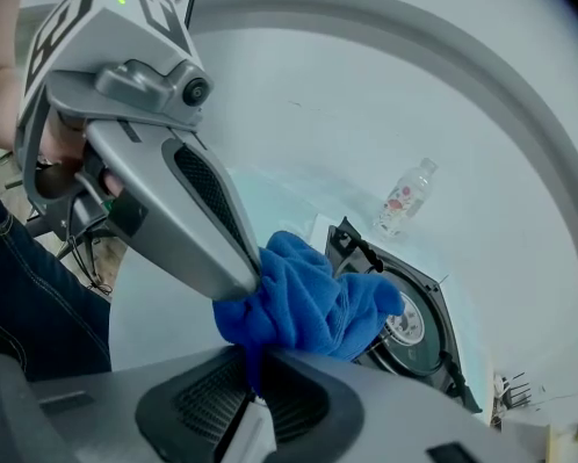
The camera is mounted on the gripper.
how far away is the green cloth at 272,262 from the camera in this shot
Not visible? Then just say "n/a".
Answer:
n/a
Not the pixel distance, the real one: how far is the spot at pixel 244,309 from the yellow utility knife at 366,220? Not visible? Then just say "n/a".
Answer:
n/a
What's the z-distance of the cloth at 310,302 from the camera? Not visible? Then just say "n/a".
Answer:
I'd say 0.09 m.
